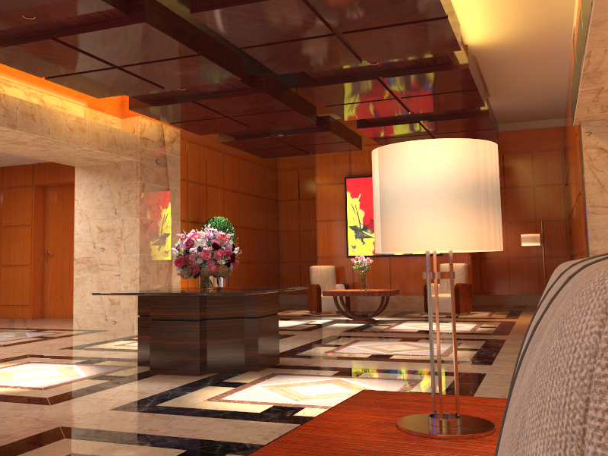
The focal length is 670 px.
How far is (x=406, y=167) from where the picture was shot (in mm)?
1705

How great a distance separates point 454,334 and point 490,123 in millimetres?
10072

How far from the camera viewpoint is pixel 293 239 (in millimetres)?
17323

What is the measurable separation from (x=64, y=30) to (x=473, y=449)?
6.19m

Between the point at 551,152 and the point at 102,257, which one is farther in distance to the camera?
the point at 551,152

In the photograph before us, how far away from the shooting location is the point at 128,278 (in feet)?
35.7

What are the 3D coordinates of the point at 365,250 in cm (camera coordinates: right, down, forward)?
(130, 48, 1436)

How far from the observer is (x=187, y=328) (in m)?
6.09

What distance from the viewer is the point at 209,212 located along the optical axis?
13.9m

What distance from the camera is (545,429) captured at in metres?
0.27

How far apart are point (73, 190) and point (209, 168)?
110 inches

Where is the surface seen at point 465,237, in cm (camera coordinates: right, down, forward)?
(40, 2, 167)

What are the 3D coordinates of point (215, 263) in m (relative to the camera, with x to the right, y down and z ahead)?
(-0.87, 0.35, 6.59)

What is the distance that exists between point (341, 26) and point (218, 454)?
440 cm

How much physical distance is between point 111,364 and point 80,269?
4.79 metres

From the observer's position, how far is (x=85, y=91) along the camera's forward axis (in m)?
8.58

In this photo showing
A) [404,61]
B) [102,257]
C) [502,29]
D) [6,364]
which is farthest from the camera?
[102,257]

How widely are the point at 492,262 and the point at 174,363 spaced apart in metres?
11.0

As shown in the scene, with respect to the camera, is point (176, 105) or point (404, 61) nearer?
point (404, 61)

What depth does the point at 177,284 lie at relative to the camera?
11976 millimetres

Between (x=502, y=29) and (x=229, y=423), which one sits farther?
(x=502, y=29)

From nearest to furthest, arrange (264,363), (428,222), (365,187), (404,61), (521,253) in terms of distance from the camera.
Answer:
1. (428,222)
2. (264,363)
3. (404,61)
4. (365,187)
5. (521,253)

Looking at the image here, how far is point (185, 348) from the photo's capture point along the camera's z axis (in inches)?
240
